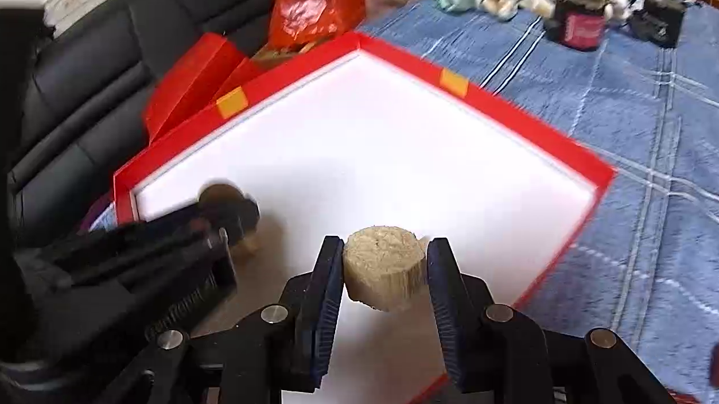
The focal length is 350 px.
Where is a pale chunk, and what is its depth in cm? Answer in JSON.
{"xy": [386, 267], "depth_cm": 10.8}
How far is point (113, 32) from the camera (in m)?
0.745
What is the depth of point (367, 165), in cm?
23.6
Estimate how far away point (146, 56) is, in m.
0.820
